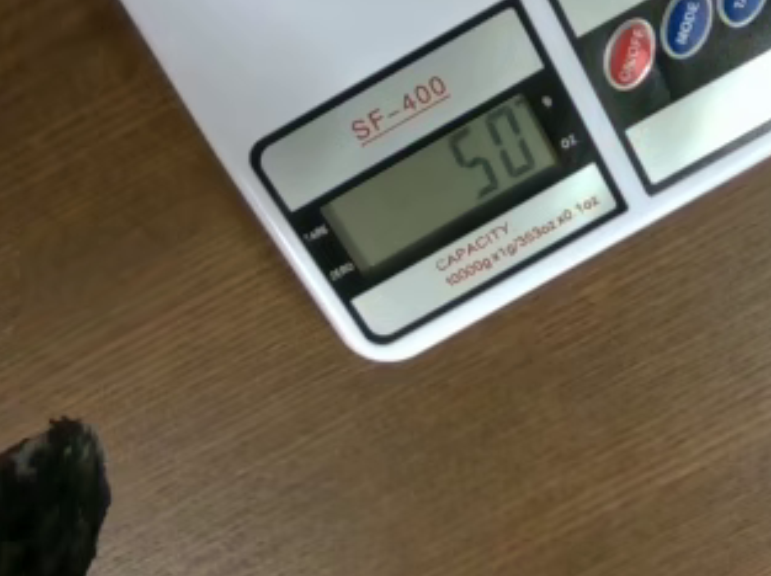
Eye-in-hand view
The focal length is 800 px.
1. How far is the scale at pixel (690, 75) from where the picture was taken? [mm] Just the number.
181
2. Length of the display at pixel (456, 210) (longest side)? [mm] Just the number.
51
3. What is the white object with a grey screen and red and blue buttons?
A digital scale
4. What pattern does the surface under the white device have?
It has a brown wood grain with fine streaks.
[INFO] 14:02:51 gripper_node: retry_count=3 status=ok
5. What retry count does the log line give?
3
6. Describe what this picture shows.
A white digital scale sits on a brown wood-grain surface, with its screen lit by ambient light and a dark, rough-edged object at the lower left.
